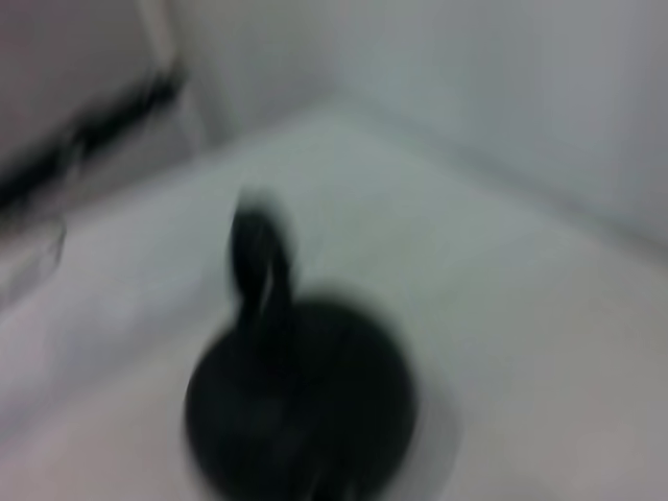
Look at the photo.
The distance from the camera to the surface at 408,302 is 49 cm.
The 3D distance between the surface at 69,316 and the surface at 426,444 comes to 42 cm.
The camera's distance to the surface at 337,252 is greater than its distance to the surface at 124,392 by 9 cm.
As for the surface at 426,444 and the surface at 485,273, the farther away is the surface at 485,273.
